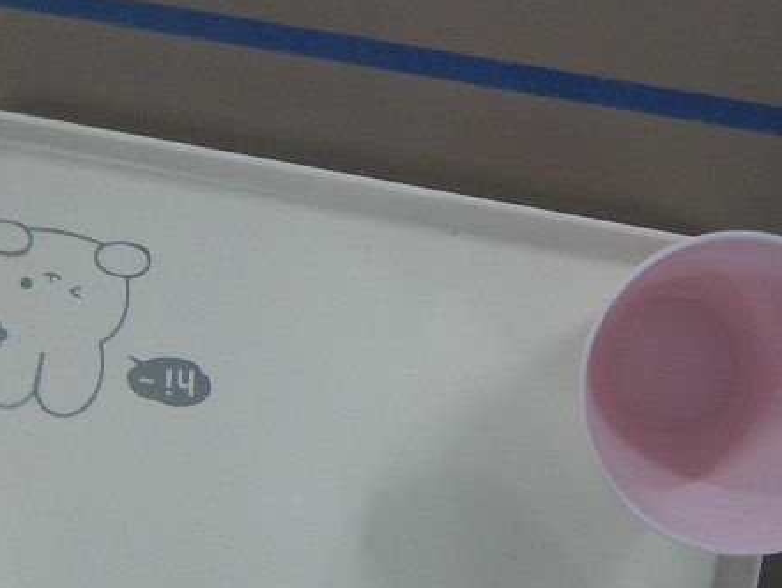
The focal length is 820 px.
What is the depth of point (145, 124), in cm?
28.3
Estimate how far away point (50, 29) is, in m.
0.284
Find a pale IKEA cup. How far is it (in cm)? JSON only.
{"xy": [743, 376], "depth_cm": 26.7}
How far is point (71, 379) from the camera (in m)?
0.279
